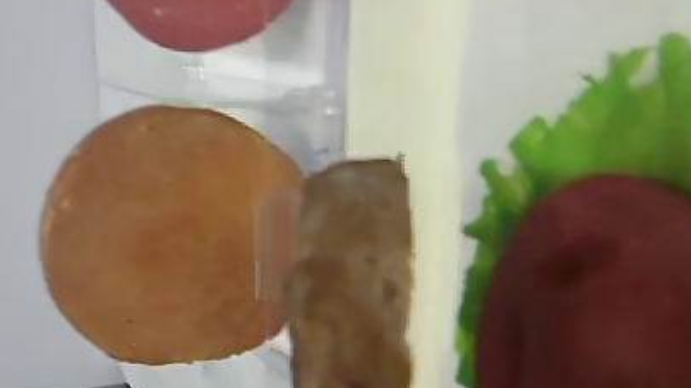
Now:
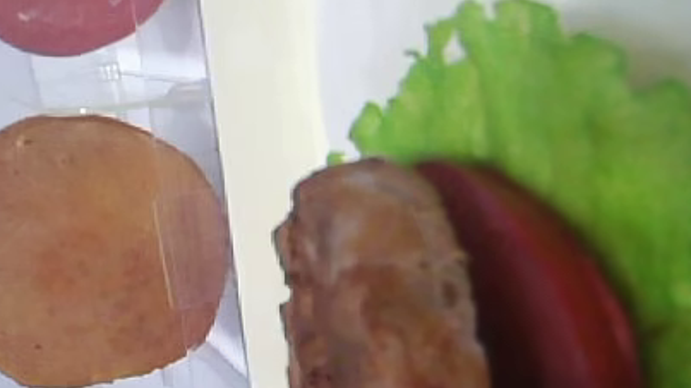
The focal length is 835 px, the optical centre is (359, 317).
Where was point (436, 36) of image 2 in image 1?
[622, 63]
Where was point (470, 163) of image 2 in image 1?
[643, 177]
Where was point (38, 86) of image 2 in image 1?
[99, 82]
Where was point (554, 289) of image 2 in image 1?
out of view
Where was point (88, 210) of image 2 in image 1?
[194, 197]
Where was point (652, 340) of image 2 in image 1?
out of view
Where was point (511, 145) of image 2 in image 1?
out of view
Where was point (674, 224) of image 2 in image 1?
out of view
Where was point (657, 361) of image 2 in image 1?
out of view
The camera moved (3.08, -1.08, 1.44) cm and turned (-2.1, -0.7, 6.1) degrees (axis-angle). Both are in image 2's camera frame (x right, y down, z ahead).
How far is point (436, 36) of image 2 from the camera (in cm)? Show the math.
Same point in image 1: (622, 63)
Lens distortion: small
With the camera's turn undone = (622, 63) rotated by (2.1, 0.7, -6.1) degrees = (606, 1)
Disparity in x = 606 - 436 = 170 px
Pixels from centre = 606 - 359 = 247 px
Depth = (focal length * move right - pixels from centre * move ahead) / disparity = (835 * 3.08 - 247 * 1.44) / 170 = (2571.8 - 355.68) / 170 = 2216.12 / 170 = 13.0 cm
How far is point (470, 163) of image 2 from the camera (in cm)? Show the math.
Same point in image 1: (643, 177)
Lens distortion: small
With the camera's turn undone = (643, 177) rotated by (2.1, 0.7, -6.1) degrees = (638, 114)
Disparity in x = 638 - 470 = 168 px
Pixels from centre = 638 - 359 = 279 px
Depth = (focal length * move right - pixels from centre * move ahead) / disparity = (835 * 3.08 - 279 * 1.44) / 168 = (2571.8 - 401.76) / 168 = 2170.04 / 168 = 12.9 cm
